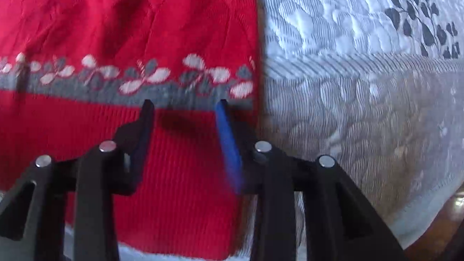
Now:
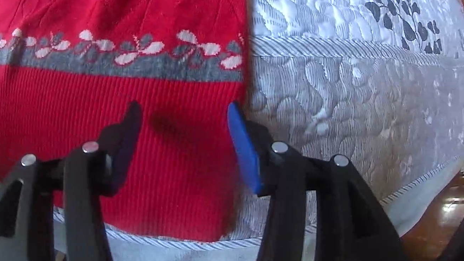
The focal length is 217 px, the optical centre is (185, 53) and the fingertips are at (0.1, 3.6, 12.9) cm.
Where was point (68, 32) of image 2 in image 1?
[71, 57]
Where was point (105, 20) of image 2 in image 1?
[107, 43]
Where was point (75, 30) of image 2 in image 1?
[78, 55]
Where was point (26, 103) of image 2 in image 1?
[34, 130]
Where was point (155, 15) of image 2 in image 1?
[160, 36]
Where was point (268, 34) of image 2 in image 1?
[282, 54]
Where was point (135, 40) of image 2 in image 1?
[140, 66]
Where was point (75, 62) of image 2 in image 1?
[80, 90]
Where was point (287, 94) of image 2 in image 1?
[300, 118]
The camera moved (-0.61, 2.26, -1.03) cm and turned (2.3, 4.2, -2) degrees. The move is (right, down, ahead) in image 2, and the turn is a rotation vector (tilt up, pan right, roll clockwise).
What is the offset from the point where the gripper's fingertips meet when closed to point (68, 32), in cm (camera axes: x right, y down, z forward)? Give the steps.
Match in image 1: (71, 57)
Lens distortion: large, but it mostly cancels out here
Without the rotation = (71, 57) rotated by (-2.3, -4.2, 2) degrees = (49, 62)
Parallax in y = 62 - 32 = 30 px
Pixels from centre = 62 - 53 = 9 px
Depth = (focal length · move down - pixels from centre · move ahead) / parallax = (217 · 2.26 - 9 · (-1.03)) / 30 = (490.42 - (-9.27)) / 30 = 499.69 / 30 = 16.7 cm
Right of the camera ≈ -10.1 cm
Down from the camera ≈ -1.8 cm
Offset = (right, down, depth) - fingertips = (-10.1, -1.8, 16.7) - (0.1, 3.6, 12.9) = (-10.2, -5.4, 3.8) cm
Between the fingers? no
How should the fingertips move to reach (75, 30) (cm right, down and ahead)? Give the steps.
Match in image 1: (78, 55)
Lens distortion: too large to triangulate
Estimated depth ≈ 15.8 cm
Right of the camera ≈ -8.8 cm
Down from the camera ≈ -1.9 cm
Offset = (right, down, depth) - fingertips = (-8.8, -1.9, 15.8) - (0.1, 3.6, 12.9) = (-8.9, -5.5, 2.9) cm
Between the fingers? no
